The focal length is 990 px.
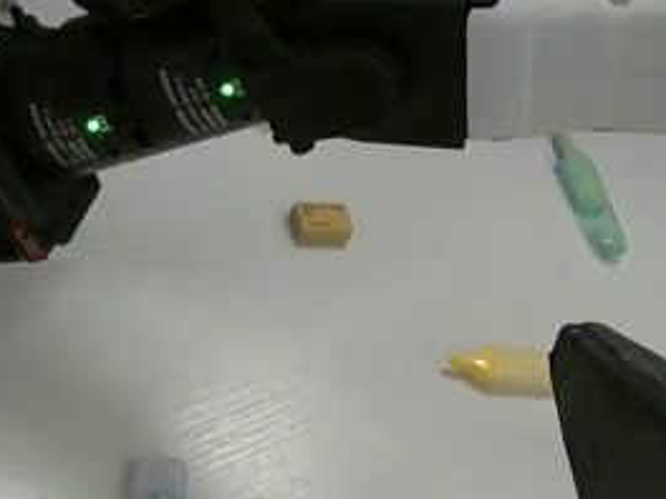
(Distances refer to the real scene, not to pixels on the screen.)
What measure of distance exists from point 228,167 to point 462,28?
0.289 m

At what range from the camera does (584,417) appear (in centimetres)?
14.2

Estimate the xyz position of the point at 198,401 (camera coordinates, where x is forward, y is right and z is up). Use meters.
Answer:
(0.479, -0.066, -0.074)

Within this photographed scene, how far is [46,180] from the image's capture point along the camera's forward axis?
0.399 metres

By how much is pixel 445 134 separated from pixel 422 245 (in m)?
0.266

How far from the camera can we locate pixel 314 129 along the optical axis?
33.7 centimetres

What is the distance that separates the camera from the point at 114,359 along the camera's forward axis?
47.6 centimetres

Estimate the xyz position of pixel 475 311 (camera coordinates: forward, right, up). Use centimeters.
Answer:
(58.3, 8.3, -3.6)

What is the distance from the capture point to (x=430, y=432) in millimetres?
519

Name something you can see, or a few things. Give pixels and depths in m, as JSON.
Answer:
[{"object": "small tan eraser", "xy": [321, 225], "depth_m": 0.564}]

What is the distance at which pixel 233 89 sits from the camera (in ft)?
1.120

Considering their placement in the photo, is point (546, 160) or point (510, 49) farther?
point (546, 160)

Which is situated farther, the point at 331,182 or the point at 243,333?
the point at 331,182

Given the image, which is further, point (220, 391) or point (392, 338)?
point (392, 338)

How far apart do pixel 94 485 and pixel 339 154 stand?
0.272 metres

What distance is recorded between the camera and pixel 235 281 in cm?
53.2

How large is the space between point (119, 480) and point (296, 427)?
0.093m

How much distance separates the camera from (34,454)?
433 millimetres
